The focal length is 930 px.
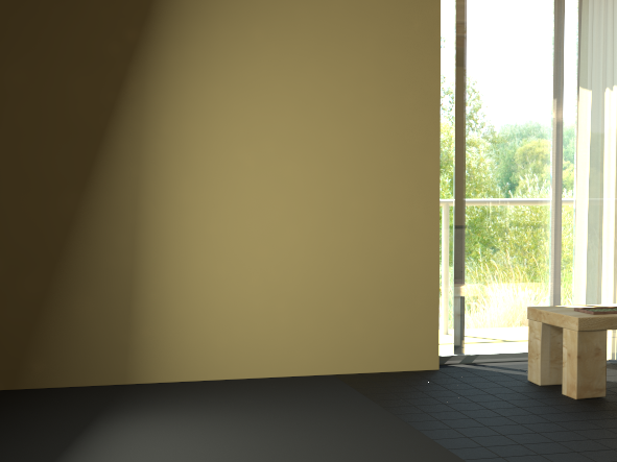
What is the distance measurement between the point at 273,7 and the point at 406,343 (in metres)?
2.01

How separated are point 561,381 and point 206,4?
8.96 ft

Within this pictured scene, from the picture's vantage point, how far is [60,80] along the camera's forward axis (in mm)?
4775

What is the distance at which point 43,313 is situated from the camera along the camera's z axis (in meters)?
4.78

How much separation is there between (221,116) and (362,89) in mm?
805

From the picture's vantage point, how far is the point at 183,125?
4936 millimetres

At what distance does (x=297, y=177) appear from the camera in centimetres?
509

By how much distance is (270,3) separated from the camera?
5034 millimetres

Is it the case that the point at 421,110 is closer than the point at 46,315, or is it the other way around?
the point at 46,315

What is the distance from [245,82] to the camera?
5012 mm

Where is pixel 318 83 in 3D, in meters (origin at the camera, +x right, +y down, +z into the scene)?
(0.06, -0.80, 5.11)

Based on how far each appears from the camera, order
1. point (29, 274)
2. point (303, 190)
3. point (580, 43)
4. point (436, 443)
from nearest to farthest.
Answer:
point (436, 443), point (29, 274), point (303, 190), point (580, 43)

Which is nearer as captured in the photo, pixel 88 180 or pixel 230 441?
pixel 230 441

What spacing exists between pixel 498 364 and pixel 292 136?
1837 millimetres

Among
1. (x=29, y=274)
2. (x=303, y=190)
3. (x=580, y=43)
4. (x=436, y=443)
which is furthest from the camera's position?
(x=580, y=43)

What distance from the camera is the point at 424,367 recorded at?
530 cm

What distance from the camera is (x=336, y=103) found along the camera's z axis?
5.14 m

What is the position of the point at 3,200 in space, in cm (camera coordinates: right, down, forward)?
(-156, -15, 472)

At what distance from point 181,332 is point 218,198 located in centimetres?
75

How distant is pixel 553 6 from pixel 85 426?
367 cm

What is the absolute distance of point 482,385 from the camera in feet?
15.9

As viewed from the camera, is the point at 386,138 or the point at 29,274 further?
the point at 386,138

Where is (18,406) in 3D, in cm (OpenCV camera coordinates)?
(-138, 84, 435)
